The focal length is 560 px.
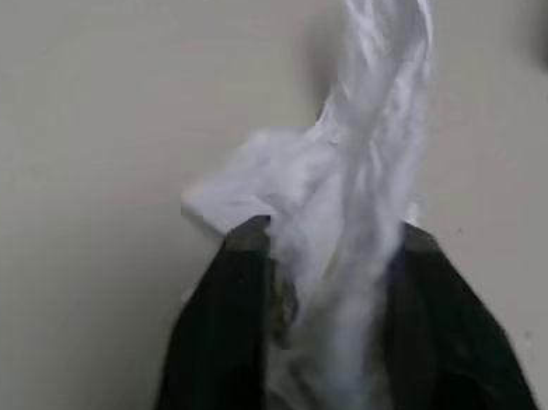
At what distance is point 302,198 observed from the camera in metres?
0.120

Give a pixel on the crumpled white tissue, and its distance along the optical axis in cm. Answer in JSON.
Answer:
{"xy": [348, 171], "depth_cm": 11.8}

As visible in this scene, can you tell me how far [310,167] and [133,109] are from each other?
0.205 ft

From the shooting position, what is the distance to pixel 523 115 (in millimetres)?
153

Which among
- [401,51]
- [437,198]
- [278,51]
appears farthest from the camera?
[278,51]

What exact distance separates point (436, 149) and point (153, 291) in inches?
3.27

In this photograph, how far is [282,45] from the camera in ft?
0.546

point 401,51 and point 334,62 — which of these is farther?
point 334,62

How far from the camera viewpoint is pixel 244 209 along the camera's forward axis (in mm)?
124

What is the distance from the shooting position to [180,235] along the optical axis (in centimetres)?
14.0

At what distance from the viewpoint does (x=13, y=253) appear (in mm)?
138

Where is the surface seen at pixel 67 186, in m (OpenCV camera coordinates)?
(-0.055, -0.005, 0.146)

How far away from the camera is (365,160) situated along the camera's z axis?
117 mm

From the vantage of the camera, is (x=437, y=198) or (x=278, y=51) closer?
(x=437, y=198)

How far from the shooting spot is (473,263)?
13.5cm

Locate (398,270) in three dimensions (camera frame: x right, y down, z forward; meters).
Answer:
(0.023, 0.012, 0.101)

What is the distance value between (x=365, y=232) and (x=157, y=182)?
0.062 meters
